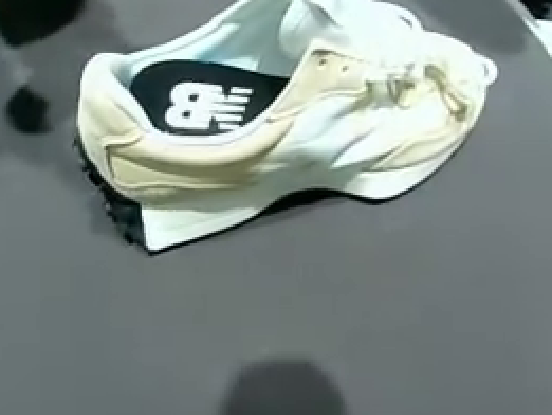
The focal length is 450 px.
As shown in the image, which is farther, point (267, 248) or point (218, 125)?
point (267, 248)

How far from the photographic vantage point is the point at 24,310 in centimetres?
24.7

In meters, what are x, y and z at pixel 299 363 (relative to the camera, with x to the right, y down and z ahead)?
(0.015, 0.089, 0.248)

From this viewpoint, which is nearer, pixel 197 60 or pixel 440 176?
pixel 197 60

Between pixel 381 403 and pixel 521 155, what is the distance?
240 mm

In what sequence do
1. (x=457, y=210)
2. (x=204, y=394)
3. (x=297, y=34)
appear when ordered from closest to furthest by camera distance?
(x=297, y=34) < (x=204, y=394) < (x=457, y=210)

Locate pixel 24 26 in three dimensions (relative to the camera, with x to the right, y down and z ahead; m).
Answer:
(-0.238, -0.196, 0.376)

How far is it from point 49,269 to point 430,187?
10.58 inches

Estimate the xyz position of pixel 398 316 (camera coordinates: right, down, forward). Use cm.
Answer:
(7.8, 6.4, 26.7)

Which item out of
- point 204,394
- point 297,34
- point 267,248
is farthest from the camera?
point 267,248

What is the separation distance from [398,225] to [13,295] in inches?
10.24

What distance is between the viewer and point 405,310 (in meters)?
0.27

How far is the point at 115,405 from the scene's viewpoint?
0.23m

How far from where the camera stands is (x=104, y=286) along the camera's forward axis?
0.851ft

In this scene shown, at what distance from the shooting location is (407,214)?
30.1cm

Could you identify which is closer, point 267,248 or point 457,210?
point 267,248

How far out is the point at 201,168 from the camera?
0.22m

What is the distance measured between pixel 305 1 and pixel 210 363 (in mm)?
198

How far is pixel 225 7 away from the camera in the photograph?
39.1 cm

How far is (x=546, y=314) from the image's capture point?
0.28 m

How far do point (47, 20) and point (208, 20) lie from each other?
0.530 feet

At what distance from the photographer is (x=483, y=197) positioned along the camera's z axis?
0.32m
